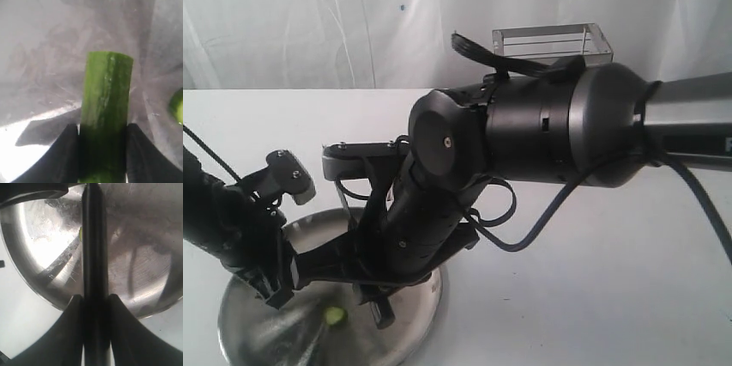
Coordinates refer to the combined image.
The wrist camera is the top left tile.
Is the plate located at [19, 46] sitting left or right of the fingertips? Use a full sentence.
With the gripper as reference, the plate located at [19, 46] sits to the left.
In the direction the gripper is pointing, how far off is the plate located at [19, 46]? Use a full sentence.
The along-axis distance from the fingertips to the plate located at [19, 46] works out to 0.053 meters.
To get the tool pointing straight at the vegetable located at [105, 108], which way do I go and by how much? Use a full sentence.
Lining the jaws up with the vegetable located at [105, 108] requires a translation of 0.001 meters right and 0.021 meters up.
